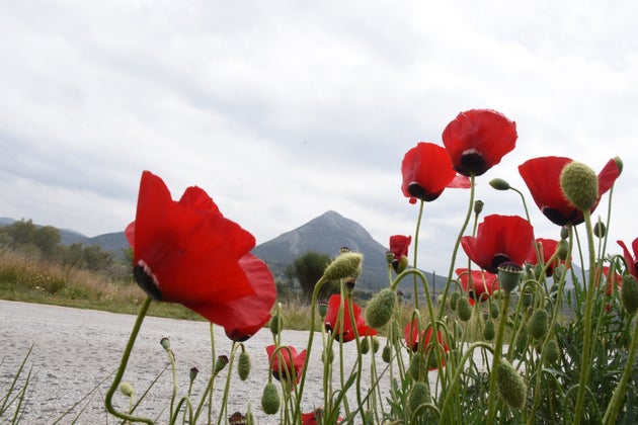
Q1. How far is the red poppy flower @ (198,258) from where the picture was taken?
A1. The depth is 0.322 m.

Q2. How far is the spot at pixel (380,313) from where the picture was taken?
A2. The depth is 0.416 m.

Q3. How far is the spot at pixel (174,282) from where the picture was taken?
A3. The depth is 0.329 m.

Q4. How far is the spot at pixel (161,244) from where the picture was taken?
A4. The depth is 0.327 m.

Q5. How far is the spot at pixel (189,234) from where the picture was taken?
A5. The depth is 0.321 m.

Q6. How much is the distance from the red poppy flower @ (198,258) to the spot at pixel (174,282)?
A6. They're about 0.017 m apart.

